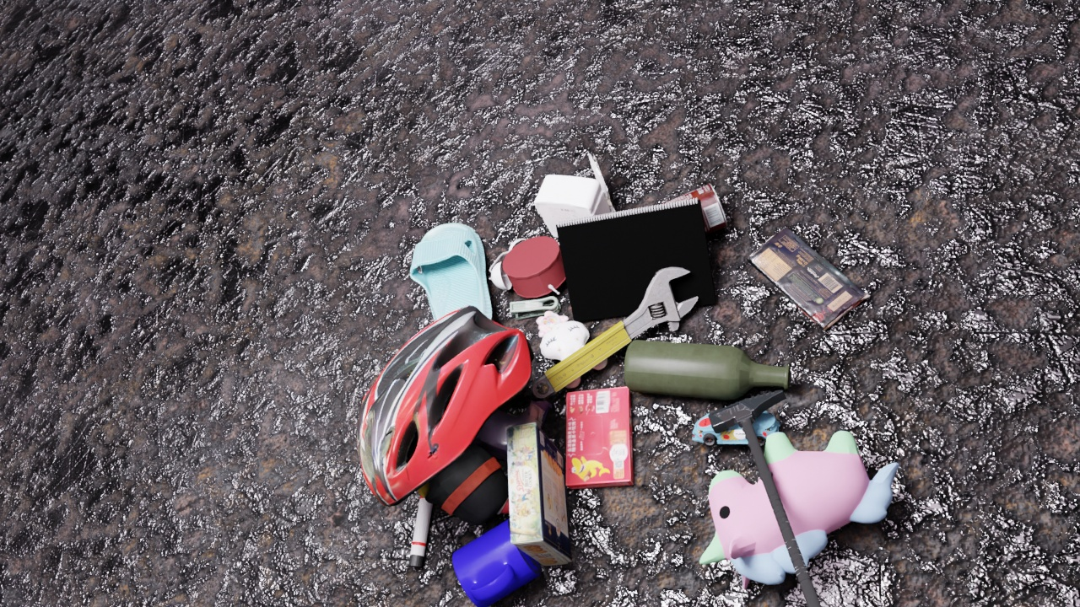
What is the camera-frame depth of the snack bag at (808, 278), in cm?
105.1
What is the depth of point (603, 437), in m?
1.036
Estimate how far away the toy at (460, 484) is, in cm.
103.8
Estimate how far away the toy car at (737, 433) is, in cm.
97.5
